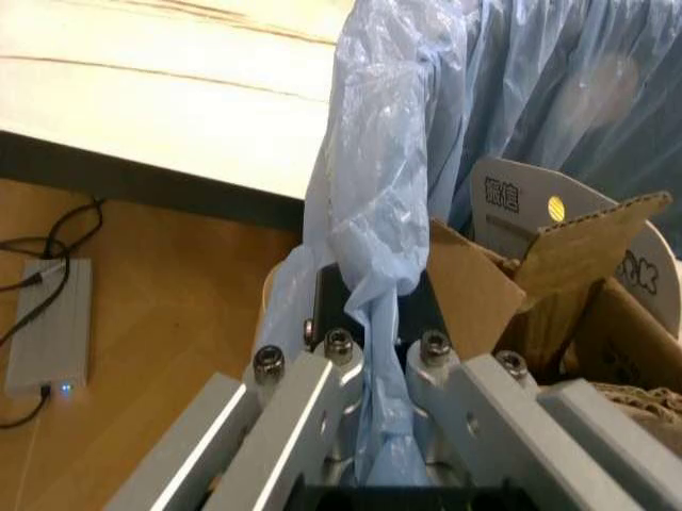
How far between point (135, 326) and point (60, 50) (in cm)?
62.6

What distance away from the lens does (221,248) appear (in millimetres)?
1164

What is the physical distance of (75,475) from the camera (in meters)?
0.729

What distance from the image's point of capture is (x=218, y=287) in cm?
108.7

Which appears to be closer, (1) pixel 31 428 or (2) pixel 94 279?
(1) pixel 31 428

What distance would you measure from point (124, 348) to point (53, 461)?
22.6 cm

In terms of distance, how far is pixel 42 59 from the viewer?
1.345 feet

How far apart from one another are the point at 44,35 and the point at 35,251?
67.2 cm

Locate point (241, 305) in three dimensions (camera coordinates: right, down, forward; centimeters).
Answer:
(-30.3, 11.3, 108.7)

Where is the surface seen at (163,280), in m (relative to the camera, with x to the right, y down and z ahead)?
(-0.520, 0.052, 1.026)

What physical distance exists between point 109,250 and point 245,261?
1.302 feet

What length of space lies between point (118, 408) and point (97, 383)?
2.80 inches

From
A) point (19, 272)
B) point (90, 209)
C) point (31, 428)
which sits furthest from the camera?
point (90, 209)

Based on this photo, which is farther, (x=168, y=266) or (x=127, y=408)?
(x=168, y=266)

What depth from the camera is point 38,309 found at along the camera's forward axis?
2.684ft

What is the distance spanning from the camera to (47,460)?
0.724 meters

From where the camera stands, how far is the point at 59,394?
2.583 feet

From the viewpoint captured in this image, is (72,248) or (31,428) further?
(72,248)

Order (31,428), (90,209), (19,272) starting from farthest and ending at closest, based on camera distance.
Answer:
(90,209) > (19,272) > (31,428)

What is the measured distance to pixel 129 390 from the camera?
2.786 ft

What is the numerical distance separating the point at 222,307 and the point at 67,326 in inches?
14.92

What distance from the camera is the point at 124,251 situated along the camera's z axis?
1.022 m

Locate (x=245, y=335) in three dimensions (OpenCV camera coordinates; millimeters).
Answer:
(-278, 178, 1041)
